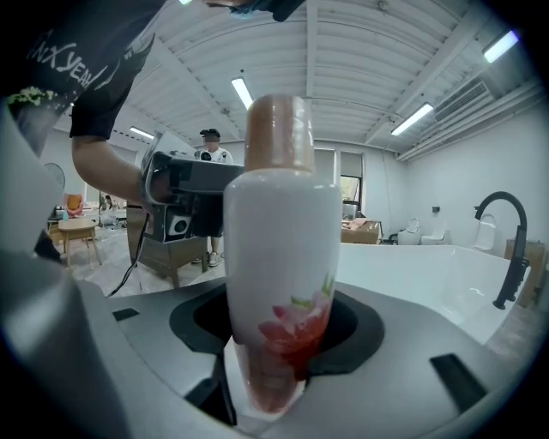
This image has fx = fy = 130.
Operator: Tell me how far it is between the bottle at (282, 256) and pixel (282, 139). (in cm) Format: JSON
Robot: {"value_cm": 6.1}
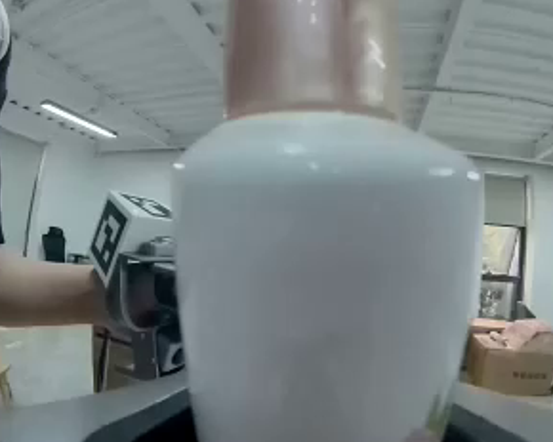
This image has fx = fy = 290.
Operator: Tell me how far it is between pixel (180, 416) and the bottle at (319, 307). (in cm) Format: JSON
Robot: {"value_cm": 5.3}
